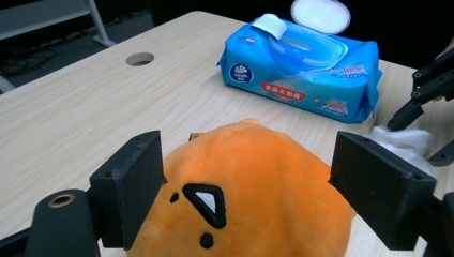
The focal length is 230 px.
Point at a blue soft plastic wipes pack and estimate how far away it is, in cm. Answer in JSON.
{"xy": [309, 69], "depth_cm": 28.1}
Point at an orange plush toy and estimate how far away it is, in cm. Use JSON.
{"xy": [247, 201], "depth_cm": 13.4}
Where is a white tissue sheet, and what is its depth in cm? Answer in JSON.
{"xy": [407, 141], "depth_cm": 23.2}
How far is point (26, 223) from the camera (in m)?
0.207
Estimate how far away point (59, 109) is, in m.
0.317
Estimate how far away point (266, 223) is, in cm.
13.4
